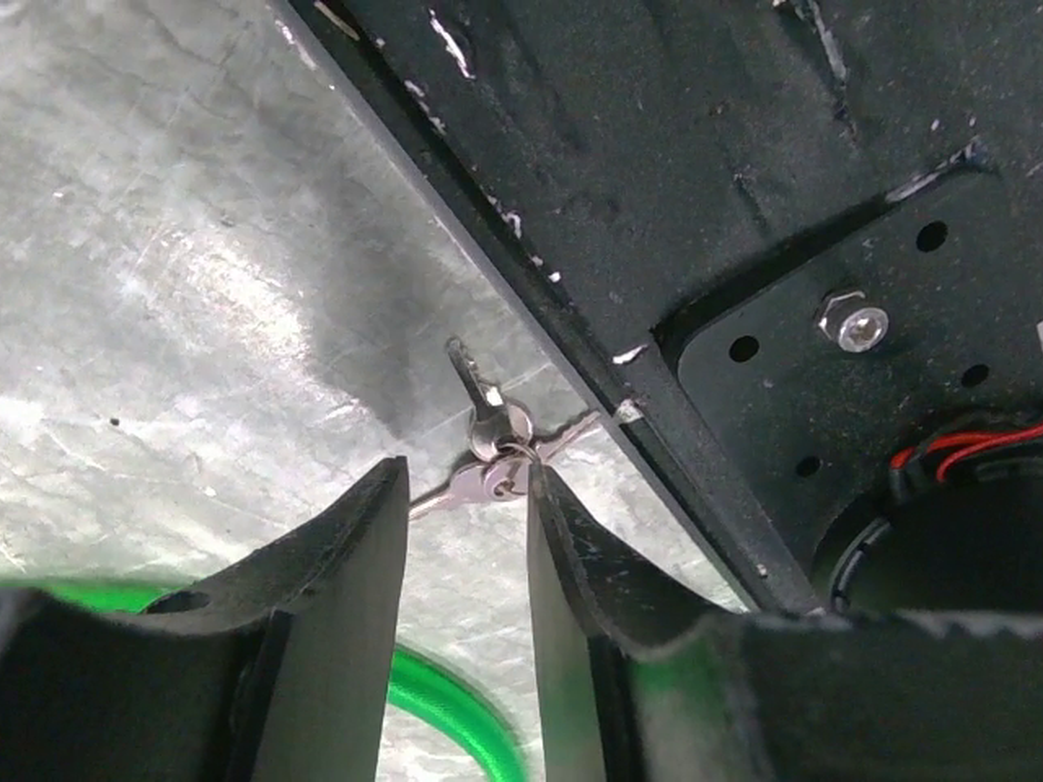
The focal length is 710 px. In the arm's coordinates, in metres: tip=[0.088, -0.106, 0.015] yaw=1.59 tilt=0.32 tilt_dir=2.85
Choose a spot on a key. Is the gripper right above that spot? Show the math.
Key: at (502, 424)
Going straight down, the gripper lands at: (465, 439)
Gap right in the picture ≈ 0.008 m
Gap up in the picture ≈ 0.004 m
Picture right, in the arm's axes = (cos(yaw), sin(yaw)) = (cos(1.59), sin(1.59)) = (-0.019, 1.000)
Picture up, in the arm's axes = (-sin(yaw), cos(yaw)) = (-1.000, -0.019)
Move = gap right * picture right + gap up * picture up = 0.008 * (-0.019, 1.000) + 0.004 * (-1.000, -0.019) = (-0.004, 0.008) m
Goal = tip + move = (0.088, -0.106) + (-0.004, 0.008) = (0.084, -0.098) m
Distance to move = sqrt((-0.004)^2 + 0.008^2) = 0.009 m
Lined up (within 0.02 m)? 0.009 < 0.02, so yes
